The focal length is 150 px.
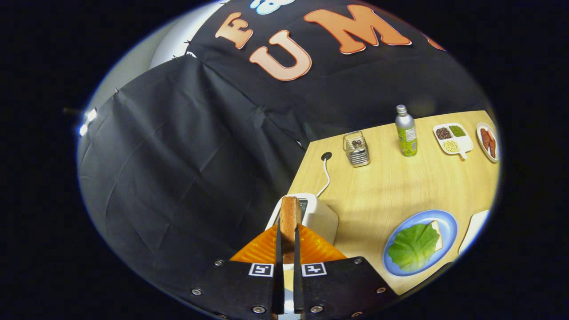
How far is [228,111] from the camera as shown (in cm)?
86.6

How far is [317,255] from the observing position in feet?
0.27

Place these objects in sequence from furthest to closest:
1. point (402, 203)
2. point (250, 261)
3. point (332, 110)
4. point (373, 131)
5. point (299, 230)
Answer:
point (332, 110) → point (373, 131) → point (402, 203) → point (299, 230) → point (250, 261)

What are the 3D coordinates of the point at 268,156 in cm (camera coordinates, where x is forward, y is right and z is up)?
(101.8, -13.7, 7.5)

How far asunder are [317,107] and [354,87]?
275mm

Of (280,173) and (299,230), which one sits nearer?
(299,230)

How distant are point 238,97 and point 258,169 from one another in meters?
0.61

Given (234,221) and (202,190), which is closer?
(202,190)

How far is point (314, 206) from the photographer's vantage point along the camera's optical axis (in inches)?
11.65

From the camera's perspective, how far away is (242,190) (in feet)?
2.96

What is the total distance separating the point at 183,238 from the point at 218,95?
1079 millimetres

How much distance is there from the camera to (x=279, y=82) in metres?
0.71

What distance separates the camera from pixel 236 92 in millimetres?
858

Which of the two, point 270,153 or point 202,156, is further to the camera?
point 270,153

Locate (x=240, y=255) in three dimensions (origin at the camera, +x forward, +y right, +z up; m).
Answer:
(0.080, -0.034, -0.073)

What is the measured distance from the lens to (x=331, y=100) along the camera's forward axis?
2.212 ft

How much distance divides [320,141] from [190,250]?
1.09m

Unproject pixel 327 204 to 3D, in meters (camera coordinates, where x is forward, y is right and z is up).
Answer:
(0.477, 0.137, -0.154)

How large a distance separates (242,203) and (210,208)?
0.700 ft

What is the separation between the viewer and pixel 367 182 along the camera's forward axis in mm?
431

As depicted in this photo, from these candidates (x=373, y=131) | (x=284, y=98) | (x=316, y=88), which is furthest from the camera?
(x=284, y=98)

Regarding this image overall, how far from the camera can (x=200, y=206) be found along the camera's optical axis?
2.335 feet

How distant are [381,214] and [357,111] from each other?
1.942ft
